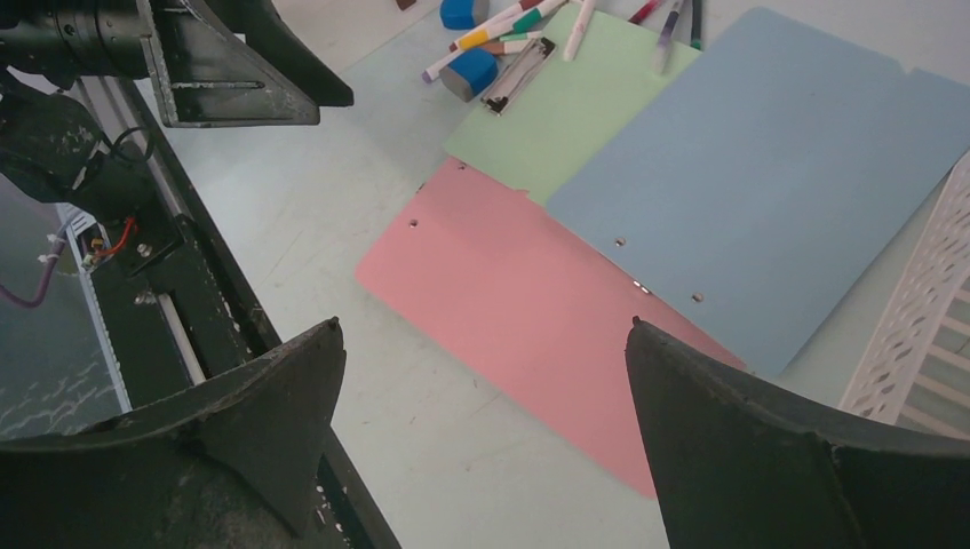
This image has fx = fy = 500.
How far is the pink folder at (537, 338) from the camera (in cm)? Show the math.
Real size ≈ 13.6 cm
Endpoints: (499, 389), (601, 256)
Size in the image = √((601 − 499)² + (389 − 256)²) = 168 px
Depth = focal length × real size ÷ size in the image = 500 × 13.6 ÷ 168 = 40.5 cm
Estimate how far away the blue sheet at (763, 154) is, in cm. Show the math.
Real size ≈ 22.2 cm
Endpoints: (676, 81), (880, 251)
Size in the image = √((880 − 676)² + (251 − 81)²) = 266 px
Depth = focal length × real size ÷ size in the image = 500 × 22.2 ÷ 266 = 41.7 cm
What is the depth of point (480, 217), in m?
0.446
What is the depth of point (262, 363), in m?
0.106
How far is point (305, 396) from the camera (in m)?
0.115
